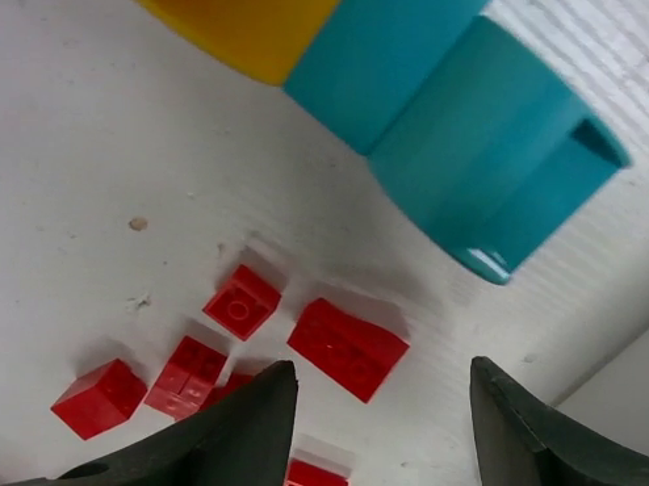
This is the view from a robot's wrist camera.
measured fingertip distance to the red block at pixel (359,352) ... 1.1 centimetres
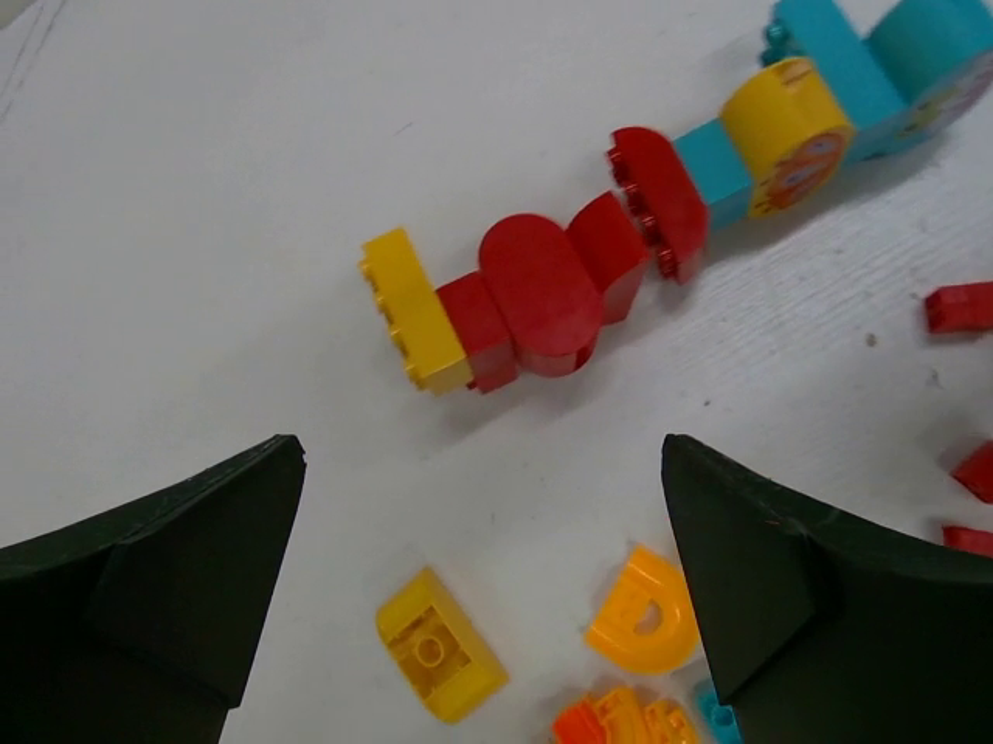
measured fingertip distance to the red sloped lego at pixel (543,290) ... 10.2 centimetres
